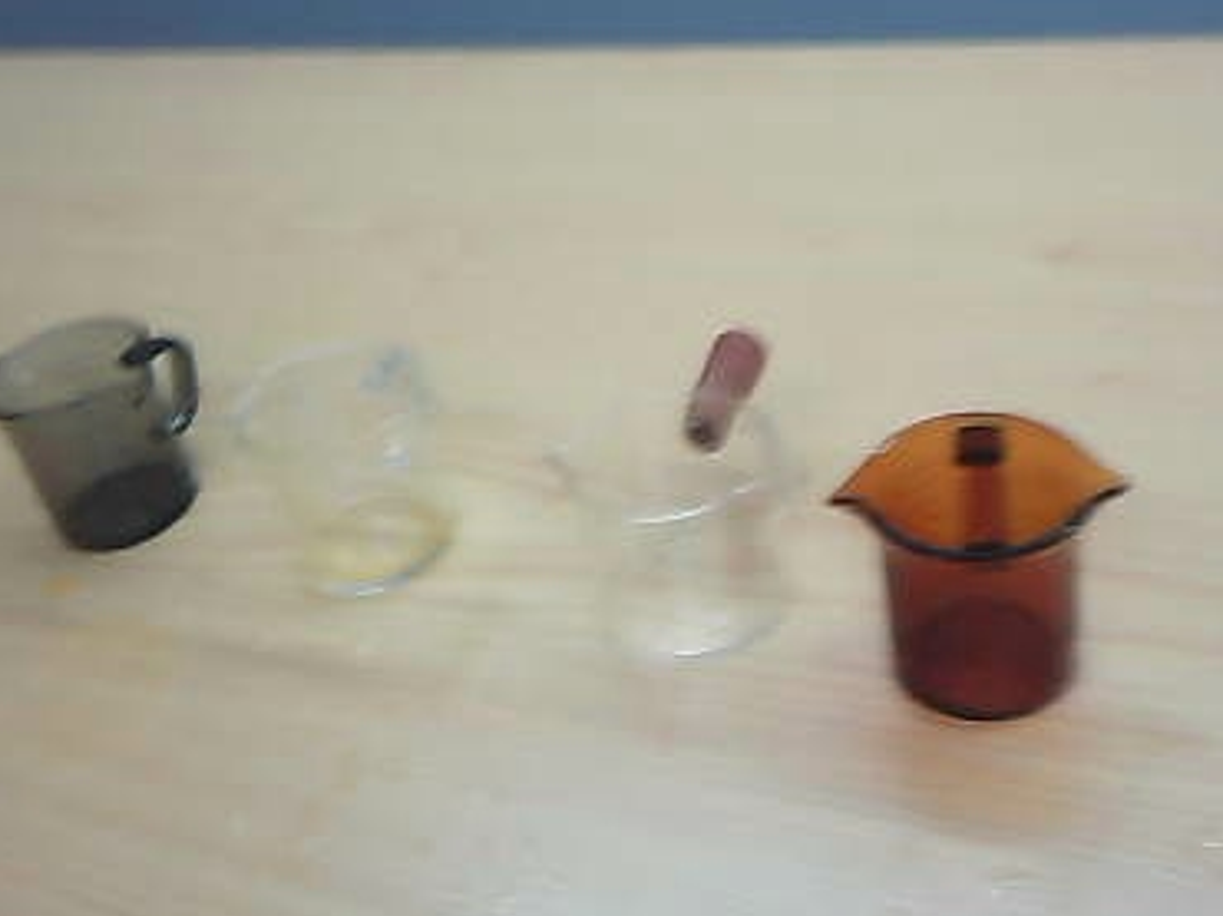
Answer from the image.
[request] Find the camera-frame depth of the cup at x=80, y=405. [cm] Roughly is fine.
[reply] About 49 centimetres
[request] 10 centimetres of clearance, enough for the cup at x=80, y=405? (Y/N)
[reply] Y
